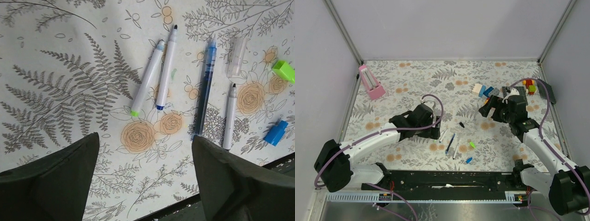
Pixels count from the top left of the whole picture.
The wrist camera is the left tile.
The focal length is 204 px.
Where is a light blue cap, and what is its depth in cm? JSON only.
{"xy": [275, 132], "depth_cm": 26.6}
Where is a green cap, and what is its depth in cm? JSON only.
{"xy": [285, 71], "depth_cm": 23.7}
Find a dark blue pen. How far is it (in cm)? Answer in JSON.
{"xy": [206, 87], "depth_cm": 22.5}
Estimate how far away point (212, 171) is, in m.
0.102
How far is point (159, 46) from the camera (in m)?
0.201
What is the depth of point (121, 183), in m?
0.248
